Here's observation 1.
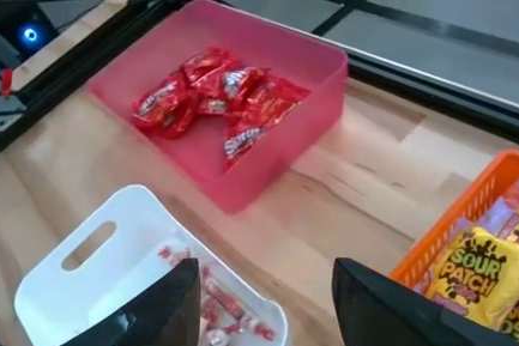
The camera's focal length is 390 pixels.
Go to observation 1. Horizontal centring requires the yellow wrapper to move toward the left.
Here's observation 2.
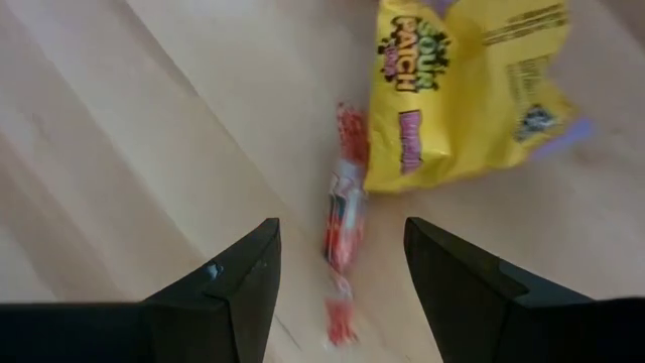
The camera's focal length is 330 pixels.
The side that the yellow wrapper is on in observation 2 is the right.
